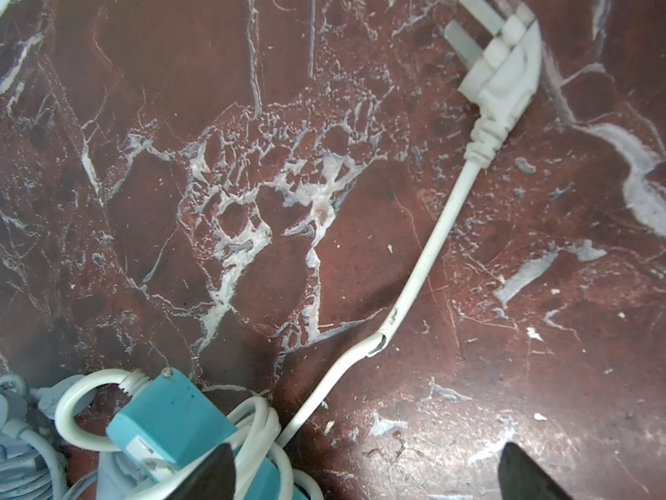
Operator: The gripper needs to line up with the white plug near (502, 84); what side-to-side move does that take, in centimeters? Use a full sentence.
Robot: Compared with the fingertips, the white plug near (502, 84) sits off to the side by 5.8cm right.
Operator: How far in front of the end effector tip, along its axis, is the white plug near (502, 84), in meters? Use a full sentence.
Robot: For the fingertips to be even with the white plug near (502, 84), the arm must advance 0.095m.
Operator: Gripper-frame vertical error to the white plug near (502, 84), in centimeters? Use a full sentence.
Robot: The up/down move of the end effector in its own frame that lines it up with the white plug near (502, 84) is 9.7cm up.
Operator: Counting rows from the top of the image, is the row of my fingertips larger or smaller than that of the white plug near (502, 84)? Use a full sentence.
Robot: The row number is larger for the fingertips.
